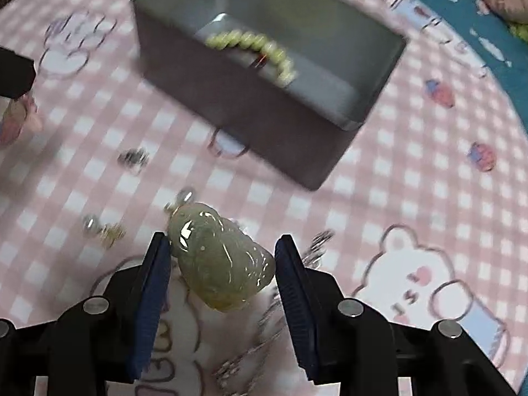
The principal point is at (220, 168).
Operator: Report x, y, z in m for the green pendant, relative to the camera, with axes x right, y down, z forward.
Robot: (0.000, 0.037, 0.113)
